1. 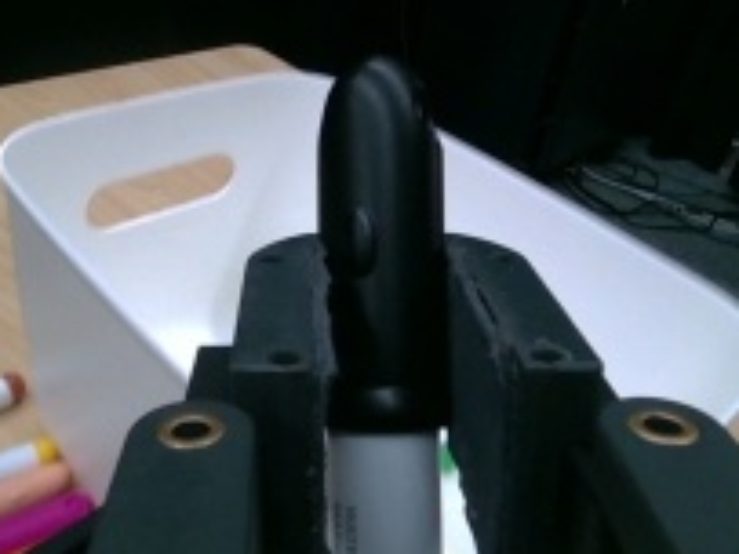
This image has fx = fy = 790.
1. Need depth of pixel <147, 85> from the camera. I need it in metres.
The camera is separated from pixel <147, 85> by 0.70 m.
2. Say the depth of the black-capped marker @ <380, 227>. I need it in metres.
The z-distance from the camera to the black-capped marker @ <380, 227> is 0.10 m.
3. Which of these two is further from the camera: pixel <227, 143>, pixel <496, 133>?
Between pixel <496, 133> and pixel <227, 143>, the one that lies farther from the camera is pixel <496, 133>.
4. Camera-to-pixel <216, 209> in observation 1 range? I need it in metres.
The distance between the camera and pixel <216, 209> in observation 1 comes out to 0.41 m.
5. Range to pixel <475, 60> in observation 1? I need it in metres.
Pixel <475, 60> in observation 1 appears at a camera distance of 1.84 m.
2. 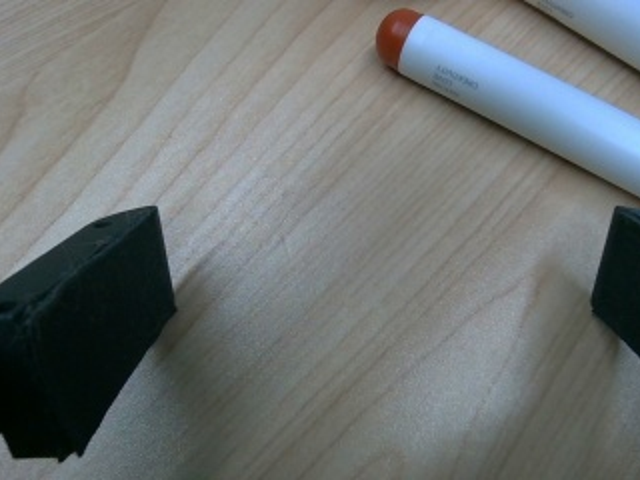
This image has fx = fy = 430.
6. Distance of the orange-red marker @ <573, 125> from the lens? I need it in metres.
The scene depth at the orange-red marker @ <573, 125> is 0.09 m.
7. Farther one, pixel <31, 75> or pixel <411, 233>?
Checking pixel <31, 75> against pixel <411, 233>, the farther from the camera turns out to be pixel <31, 75>.
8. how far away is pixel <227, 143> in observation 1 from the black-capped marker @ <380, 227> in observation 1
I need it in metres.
The estimated distance from pixel <227, 143> in observation 1 to the black-capped marker @ <380, 227> in observation 1 is 0.30 m.
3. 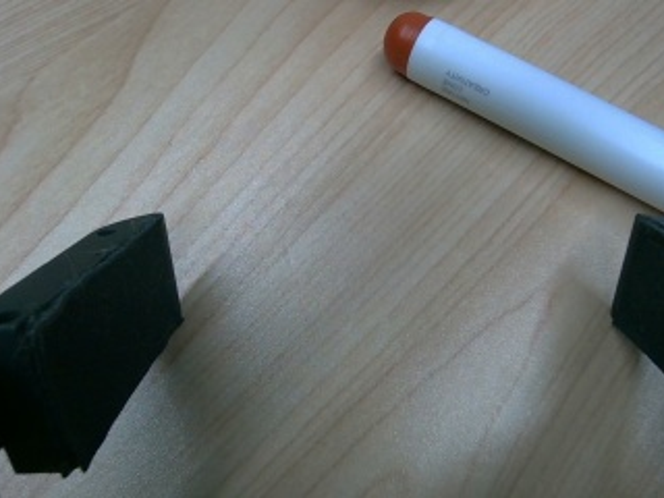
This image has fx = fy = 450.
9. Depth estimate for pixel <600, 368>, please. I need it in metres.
The depth of pixel <600, 368> is 0.09 m.
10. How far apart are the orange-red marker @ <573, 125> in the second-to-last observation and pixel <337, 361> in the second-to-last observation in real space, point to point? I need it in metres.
The estimated distance from pixel <337, 361> in the second-to-last observation to the orange-red marker @ <573, 125> in the second-to-last observation is 0.07 m.
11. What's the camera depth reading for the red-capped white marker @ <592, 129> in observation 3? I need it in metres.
The red-capped white marker @ <592, 129> in observation 3 appears at a camera distance of 0.09 m.
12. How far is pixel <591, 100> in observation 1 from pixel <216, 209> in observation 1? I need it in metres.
As the crow flies, pixel <591, 100> in observation 1 to pixel <216, 209> in observation 1 is 1.73 m.
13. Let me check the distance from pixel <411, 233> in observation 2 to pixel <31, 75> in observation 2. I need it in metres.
Straight-line distance, pixel <411, 233> in observation 2 to pixel <31, 75> in observation 2: 0.11 m.
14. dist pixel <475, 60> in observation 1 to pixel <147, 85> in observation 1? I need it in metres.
A straight line from pixel <475, 60> in observation 1 to pixel <147, 85> in observation 1 would be 1.27 m long.
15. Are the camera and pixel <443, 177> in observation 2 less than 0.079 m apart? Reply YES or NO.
NO
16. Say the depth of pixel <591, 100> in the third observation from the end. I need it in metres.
The range from the camera to pixel <591, 100> in the third observation from the end is 1.97 m.
